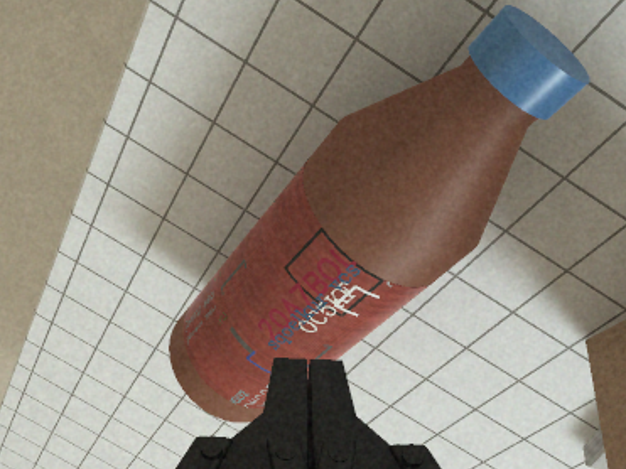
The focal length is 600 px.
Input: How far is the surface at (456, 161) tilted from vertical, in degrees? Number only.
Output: 65
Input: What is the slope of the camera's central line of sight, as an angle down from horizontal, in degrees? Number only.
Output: 52
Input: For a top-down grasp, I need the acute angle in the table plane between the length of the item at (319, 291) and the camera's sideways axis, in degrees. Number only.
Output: 56
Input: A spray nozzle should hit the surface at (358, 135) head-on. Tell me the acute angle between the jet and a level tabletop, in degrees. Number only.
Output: 21
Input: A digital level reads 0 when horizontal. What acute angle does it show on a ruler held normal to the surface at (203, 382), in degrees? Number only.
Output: 71
